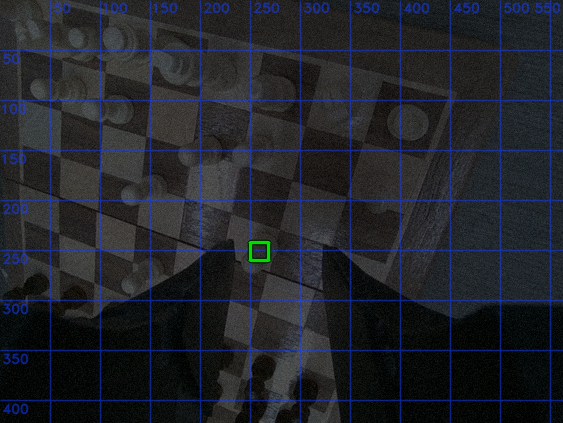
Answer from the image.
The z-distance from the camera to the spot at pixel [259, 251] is 18 cm.
